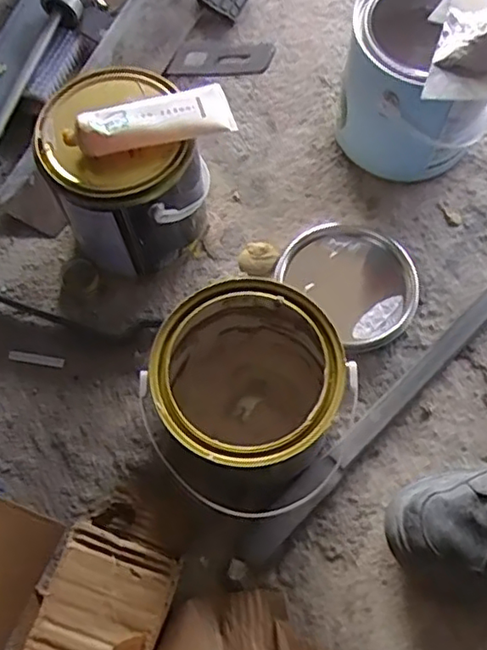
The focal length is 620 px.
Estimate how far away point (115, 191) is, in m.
0.564
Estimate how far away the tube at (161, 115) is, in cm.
55.5
